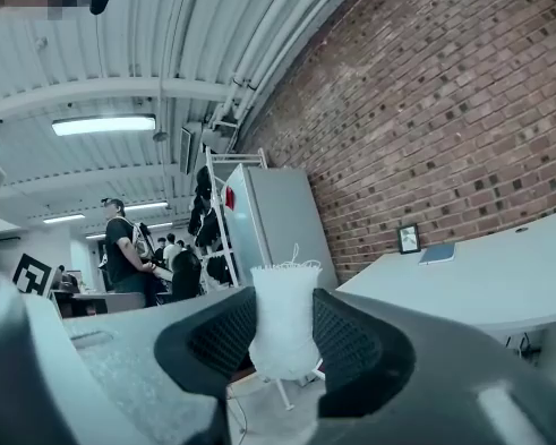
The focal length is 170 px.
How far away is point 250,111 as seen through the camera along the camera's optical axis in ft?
6.408

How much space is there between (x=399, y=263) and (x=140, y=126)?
2.542 meters

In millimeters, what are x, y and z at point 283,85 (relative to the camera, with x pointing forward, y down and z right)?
(1389, -1345, 47)

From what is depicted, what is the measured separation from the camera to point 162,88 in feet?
4.130

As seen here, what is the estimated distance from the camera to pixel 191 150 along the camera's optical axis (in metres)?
2.358

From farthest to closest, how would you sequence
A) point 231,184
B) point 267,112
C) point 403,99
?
1. point 267,112
2. point 231,184
3. point 403,99

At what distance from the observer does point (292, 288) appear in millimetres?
106

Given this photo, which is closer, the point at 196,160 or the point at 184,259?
the point at 184,259

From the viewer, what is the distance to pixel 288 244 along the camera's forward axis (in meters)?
1.068

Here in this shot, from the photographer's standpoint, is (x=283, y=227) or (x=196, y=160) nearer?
(x=283, y=227)

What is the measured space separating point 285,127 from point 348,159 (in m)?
0.778

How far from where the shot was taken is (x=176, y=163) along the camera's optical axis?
3.043 meters

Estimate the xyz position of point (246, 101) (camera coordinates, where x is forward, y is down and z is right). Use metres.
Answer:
(1.559, -1.283, -0.349)

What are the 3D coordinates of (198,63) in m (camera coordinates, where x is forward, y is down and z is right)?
(1.289, -1.647, -0.859)

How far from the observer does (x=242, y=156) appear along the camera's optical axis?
65.72 inches

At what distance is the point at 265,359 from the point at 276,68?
1.896m

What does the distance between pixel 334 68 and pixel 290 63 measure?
1.952ft

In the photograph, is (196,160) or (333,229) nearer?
(333,229)

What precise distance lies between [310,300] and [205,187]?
5.143 ft

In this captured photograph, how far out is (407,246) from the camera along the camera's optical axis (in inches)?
31.24

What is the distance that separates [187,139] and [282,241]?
81.96 inches

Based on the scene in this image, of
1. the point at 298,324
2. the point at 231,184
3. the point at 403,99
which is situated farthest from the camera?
the point at 231,184

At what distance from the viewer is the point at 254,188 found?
1025 mm
